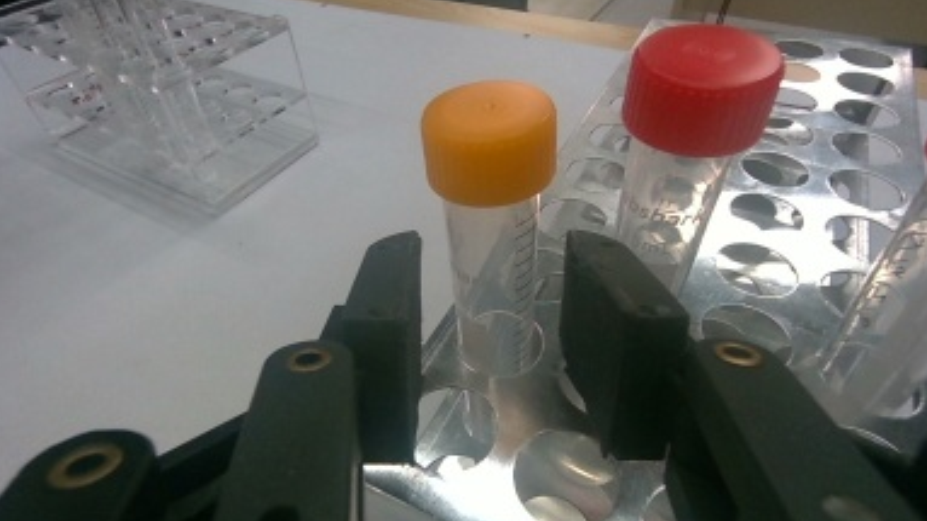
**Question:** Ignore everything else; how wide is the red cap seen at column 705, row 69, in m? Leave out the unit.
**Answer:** 0.02

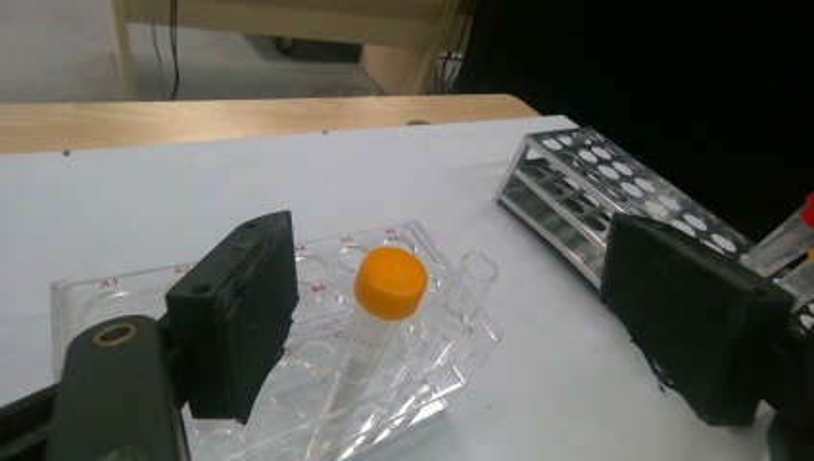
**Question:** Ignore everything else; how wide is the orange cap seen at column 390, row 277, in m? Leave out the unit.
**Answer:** 0.02

